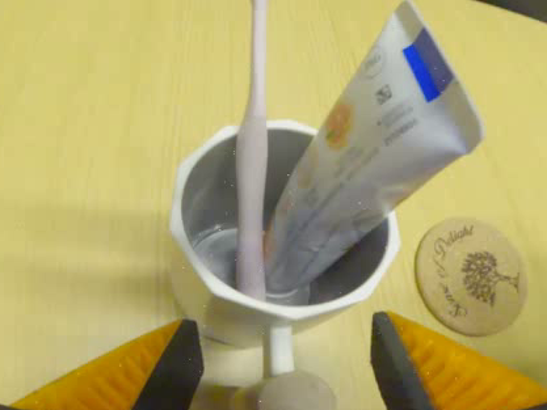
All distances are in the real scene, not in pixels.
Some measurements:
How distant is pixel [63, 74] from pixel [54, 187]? I get 0.111m.
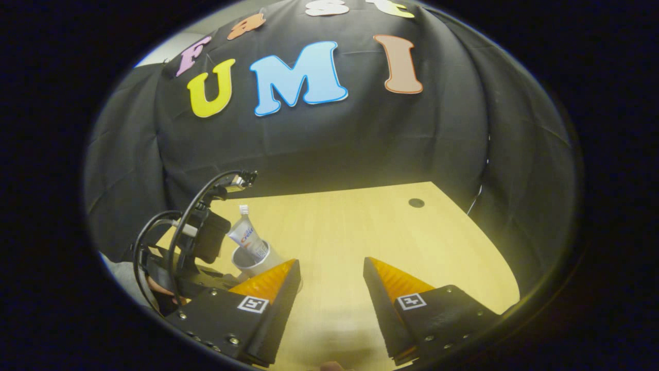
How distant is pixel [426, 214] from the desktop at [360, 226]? I get 0.200m.
